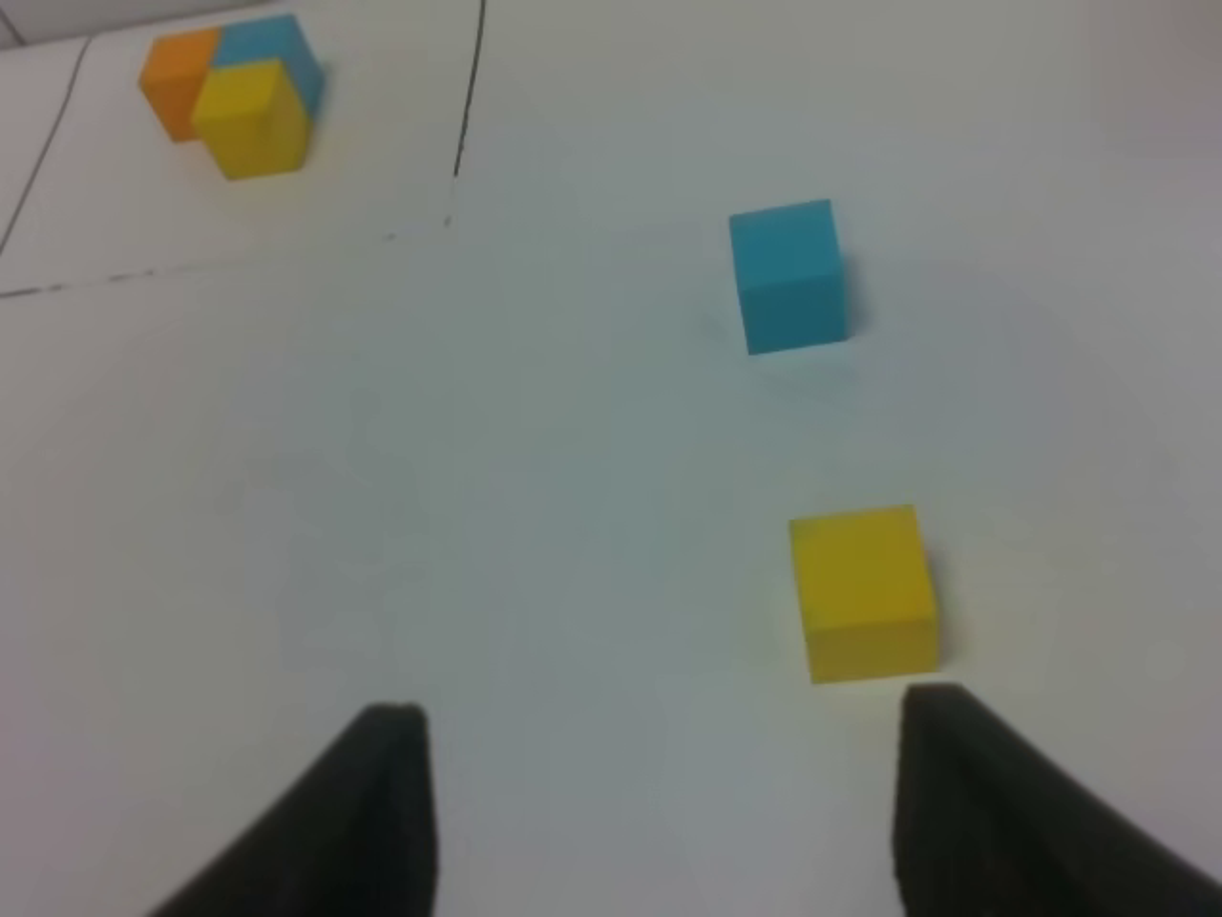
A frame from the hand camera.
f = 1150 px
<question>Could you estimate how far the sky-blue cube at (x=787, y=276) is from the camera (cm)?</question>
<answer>The depth is 43.1 cm.</answer>
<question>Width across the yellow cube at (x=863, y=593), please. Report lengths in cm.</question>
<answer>Probably around 4.0 cm.</answer>
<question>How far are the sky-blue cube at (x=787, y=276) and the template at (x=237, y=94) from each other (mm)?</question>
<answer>I'd say 293 mm.</answer>
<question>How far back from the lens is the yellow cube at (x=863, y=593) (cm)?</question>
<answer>About 35.5 cm.</answer>
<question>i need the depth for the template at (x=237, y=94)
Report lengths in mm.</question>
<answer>It's roughly 554 mm from the lens.</answer>
